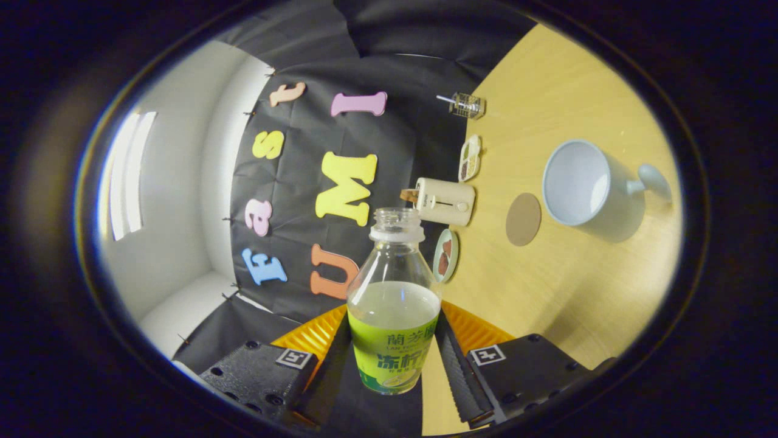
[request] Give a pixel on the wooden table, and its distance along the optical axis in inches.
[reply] (547, 292), 7.8 inches
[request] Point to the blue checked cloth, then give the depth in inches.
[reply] not in frame
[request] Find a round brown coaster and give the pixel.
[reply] (524, 219)
